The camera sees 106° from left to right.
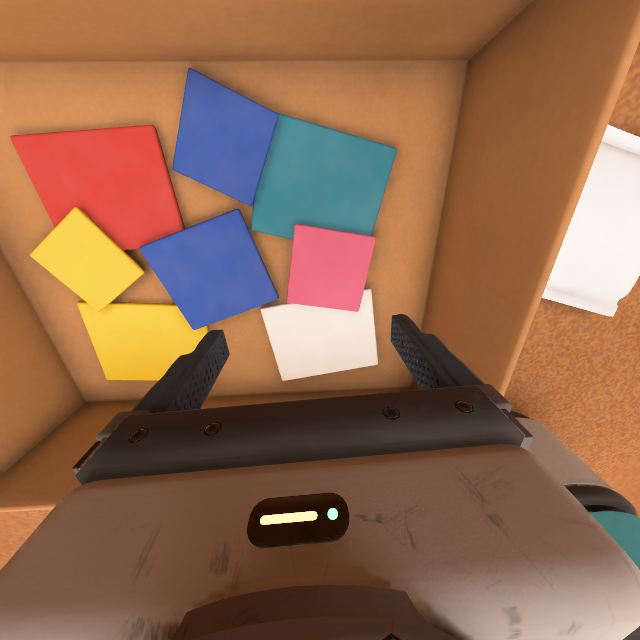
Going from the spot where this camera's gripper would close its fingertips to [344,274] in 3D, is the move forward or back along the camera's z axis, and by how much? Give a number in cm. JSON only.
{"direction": "forward", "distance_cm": 17.5}

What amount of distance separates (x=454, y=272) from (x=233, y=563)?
0.33 m

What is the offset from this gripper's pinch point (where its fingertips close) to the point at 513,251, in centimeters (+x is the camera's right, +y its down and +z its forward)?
(17.7, -7.0, 4.8)

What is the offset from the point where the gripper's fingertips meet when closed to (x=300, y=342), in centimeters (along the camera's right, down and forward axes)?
(-2.4, 2.6, 22.5)

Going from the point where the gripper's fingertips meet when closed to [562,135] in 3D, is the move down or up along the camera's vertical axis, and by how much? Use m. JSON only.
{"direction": "up", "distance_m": 0.138}

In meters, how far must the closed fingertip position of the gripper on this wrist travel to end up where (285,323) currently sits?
0.21

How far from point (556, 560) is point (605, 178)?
438mm

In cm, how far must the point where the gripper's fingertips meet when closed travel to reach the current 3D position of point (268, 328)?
22.4

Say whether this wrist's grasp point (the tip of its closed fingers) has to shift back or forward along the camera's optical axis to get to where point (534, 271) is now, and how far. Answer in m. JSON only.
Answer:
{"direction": "forward", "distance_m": 0.029}

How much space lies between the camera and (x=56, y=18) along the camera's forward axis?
0.19m

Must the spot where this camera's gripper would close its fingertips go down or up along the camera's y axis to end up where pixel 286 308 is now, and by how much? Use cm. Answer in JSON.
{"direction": "up", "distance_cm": 2.7}

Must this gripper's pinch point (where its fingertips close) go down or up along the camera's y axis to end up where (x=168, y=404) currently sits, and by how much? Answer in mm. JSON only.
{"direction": "down", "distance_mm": 24}

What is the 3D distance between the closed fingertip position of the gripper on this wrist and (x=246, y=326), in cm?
24.3

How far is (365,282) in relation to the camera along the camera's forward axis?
0.35m

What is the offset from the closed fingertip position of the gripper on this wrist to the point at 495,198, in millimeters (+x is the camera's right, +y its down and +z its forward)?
(174, -126, 66)

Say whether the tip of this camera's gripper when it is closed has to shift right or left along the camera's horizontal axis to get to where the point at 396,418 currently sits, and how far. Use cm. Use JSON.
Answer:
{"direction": "right", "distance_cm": 2.8}

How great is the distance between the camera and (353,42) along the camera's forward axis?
0.748 feet

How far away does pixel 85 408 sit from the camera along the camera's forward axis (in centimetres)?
41.3

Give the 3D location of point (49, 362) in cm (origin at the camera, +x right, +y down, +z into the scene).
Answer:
(-41.6, 6.5, 37.1)

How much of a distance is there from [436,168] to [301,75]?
0.19 meters
